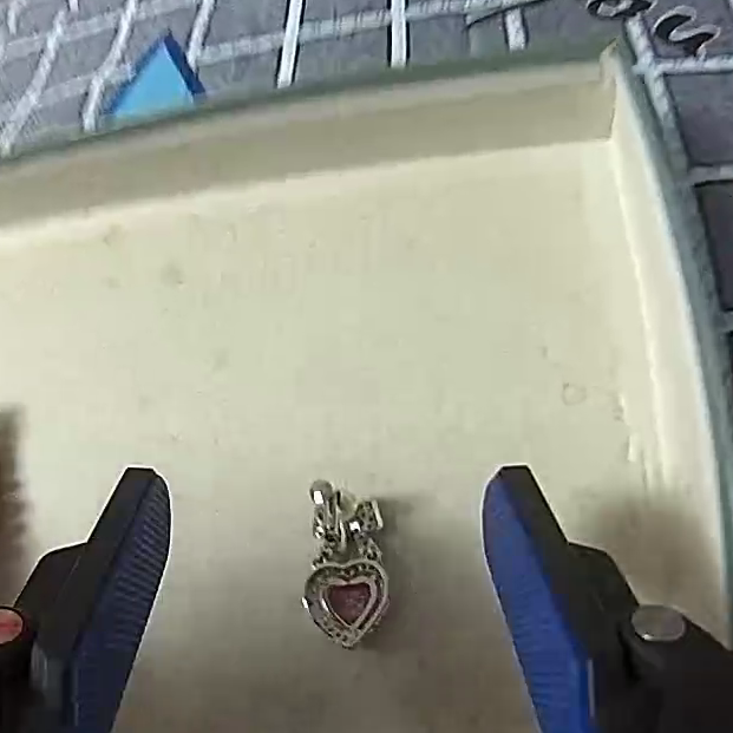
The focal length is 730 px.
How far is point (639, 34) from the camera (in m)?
0.202
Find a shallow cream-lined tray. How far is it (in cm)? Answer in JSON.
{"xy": [411, 289], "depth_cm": 18.0}
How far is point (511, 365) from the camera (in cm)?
16.3
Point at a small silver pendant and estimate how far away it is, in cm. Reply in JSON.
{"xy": [345, 593], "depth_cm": 14.2}
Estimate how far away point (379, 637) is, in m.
0.140
